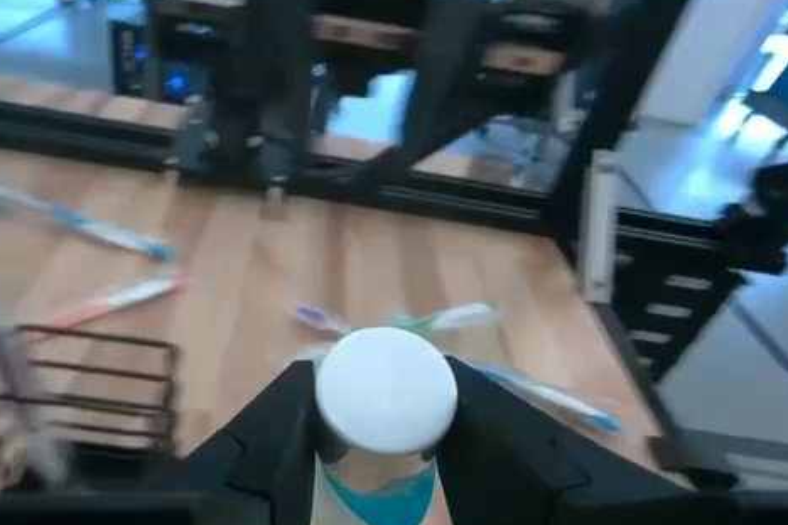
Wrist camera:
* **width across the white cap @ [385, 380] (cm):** 2
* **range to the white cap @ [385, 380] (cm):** 9
